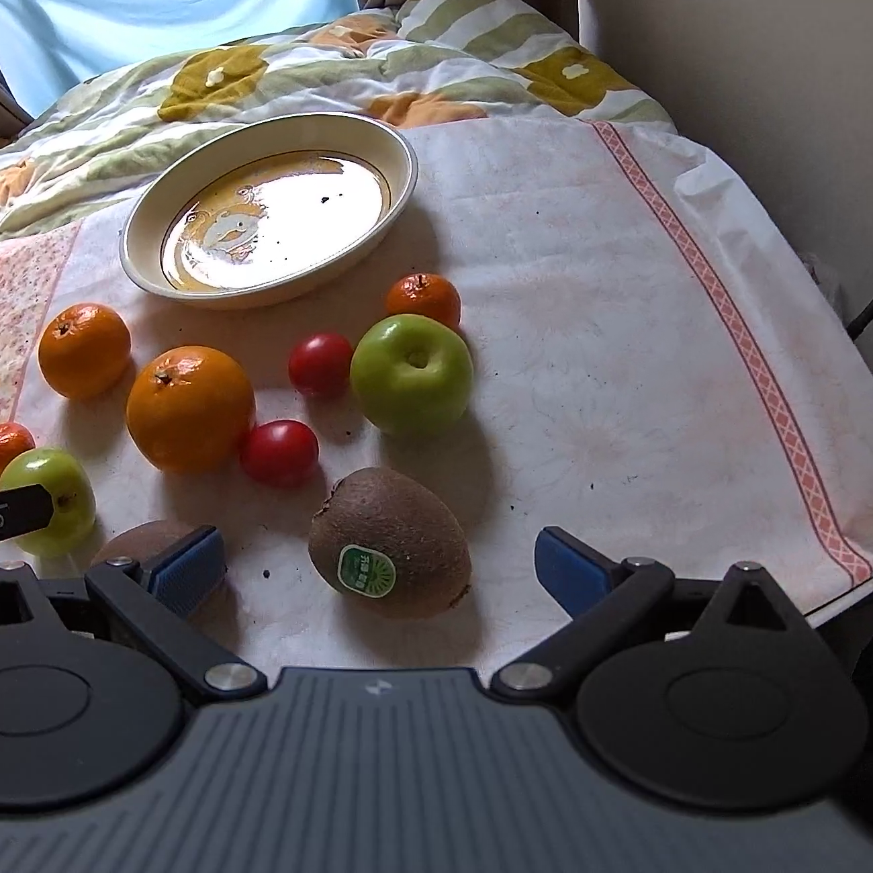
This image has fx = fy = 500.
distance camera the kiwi 165mm
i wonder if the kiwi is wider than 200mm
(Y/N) N
